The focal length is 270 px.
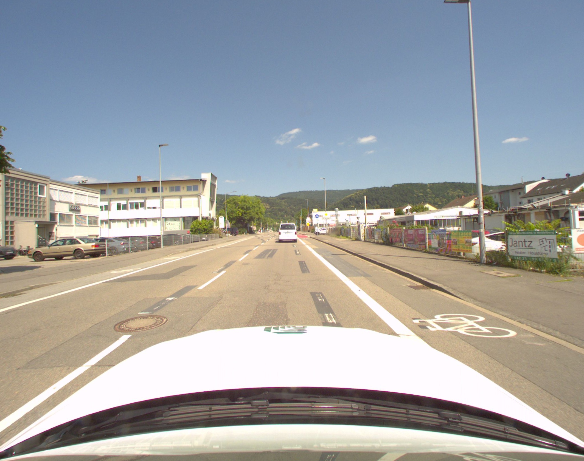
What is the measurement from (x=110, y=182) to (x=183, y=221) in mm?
15500

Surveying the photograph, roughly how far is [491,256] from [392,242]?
8353mm

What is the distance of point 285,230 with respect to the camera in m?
26.3

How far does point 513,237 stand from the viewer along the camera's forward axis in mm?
8199

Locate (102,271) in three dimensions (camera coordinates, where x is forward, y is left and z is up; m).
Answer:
(11.50, 8.42, -1.80)

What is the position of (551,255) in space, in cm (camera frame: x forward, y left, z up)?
(802, -747, -70)

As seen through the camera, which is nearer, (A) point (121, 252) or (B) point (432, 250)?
(B) point (432, 250)

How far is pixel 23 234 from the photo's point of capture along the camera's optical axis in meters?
26.7

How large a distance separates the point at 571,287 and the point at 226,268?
9582 millimetres

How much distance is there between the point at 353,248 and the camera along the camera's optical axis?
1684cm

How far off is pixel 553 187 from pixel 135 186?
325 ft

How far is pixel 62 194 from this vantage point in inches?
1331

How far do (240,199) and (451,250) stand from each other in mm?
68637

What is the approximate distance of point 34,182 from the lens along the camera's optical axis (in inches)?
1142

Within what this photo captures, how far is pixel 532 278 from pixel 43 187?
4271 centimetres

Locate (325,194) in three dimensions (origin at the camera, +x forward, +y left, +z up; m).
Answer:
(43.10, -5.29, 5.72)

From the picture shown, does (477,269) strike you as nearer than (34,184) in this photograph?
Yes

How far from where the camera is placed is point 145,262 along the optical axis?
15.2m

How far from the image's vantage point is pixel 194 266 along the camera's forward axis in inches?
442

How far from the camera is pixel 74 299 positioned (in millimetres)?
6047

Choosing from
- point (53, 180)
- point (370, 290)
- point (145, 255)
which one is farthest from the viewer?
point (53, 180)

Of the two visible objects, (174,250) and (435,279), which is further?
(174,250)

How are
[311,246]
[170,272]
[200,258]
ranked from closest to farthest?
1. [170,272]
2. [200,258]
3. [311,246]
